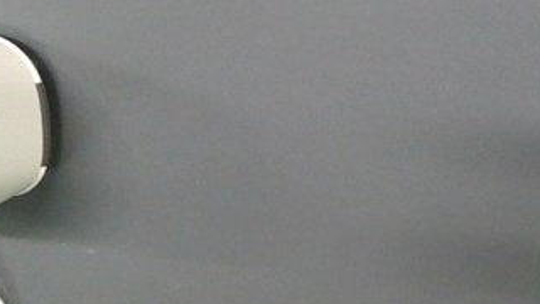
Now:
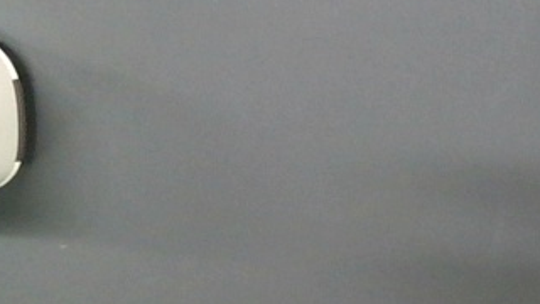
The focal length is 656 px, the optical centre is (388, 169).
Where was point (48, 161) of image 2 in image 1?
[74, 165]
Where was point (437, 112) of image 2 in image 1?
[476, 115]
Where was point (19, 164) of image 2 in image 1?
[45, 169]
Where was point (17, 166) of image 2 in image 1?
[43, 171]
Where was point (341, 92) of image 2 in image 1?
[374, 94]
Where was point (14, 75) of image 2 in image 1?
[37, 78]
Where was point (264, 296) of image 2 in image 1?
out of view
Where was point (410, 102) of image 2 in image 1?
[447, 104]
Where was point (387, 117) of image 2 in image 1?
[422, 120]
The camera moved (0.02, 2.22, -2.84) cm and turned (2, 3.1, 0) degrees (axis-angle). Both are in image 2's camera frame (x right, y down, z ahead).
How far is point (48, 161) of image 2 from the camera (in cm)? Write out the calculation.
Match in image 1: (74, 165)
Lens distortion: small
Without the rotation = (74, 165) rotated by (-2, -3.1, 0) degrees = (29, 188)
Shift in y = 188 - 161 = 27 px
Pixels from centre = 188 - 169 = 19 px
Depth = (focal length · move down - pixels from centre · move ahead) / shift = (656 · 2.22 - 19 · (-2.84)) / 27 = (1456.32 - (-53.96)) / 27 = 1510.28 / 27 = 55.9 cm
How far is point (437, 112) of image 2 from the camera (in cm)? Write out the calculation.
Match in image 1: (476, 115)
Lens distortion: small
Without the rotation = (476, 115) rotated by (-2, -3.1, 0) degrees = (440, 138)
Shift in y = 138 - 112 = 26 px
Pixels from centre = 138 - 169 = -31 px
Depth = (focal length · move down - pixels from centre · move ahead) / shift = (656 · 2.22 - (-31) · (-2.84)) / 26 = (1456.32 - 88.04) / 26 = 1368.28 / 26 = 52.6 cm
